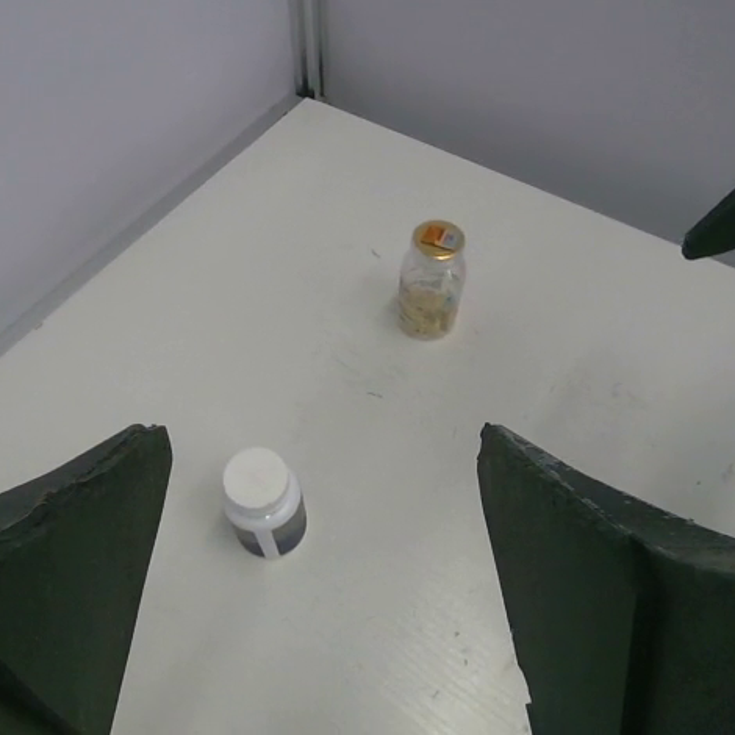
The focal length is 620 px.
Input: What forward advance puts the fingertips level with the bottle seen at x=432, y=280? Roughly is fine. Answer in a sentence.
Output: In the gripper's forward direction, the gap from the tips to the bottle seen at x=432, y=280 measures 10 in.
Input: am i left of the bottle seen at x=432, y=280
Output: Yes.
